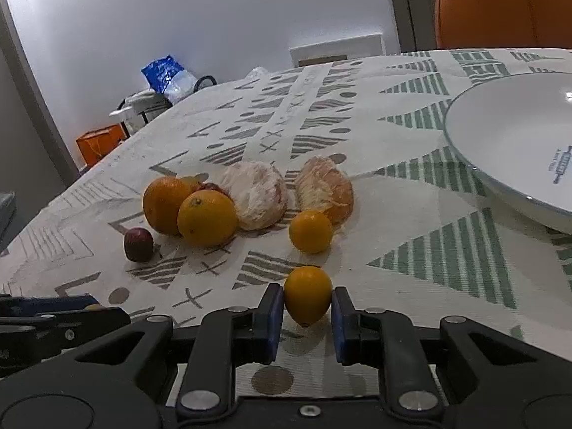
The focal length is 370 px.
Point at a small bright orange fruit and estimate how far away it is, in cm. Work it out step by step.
Position in the image: (306, 288)
Endpoints: (307, 266), (307, 326)
Apparent size = 326 - 266 = 60 px
Actual size ≈ 2.4 cm
Depth = focal length × actual size / apparent size = 370 × 2.4 / 60 = 14.8 cm
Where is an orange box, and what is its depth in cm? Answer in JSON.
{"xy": [96, 144], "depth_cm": 228.8}
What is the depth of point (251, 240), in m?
0.241
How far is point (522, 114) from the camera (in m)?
0.259
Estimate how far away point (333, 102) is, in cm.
40.1
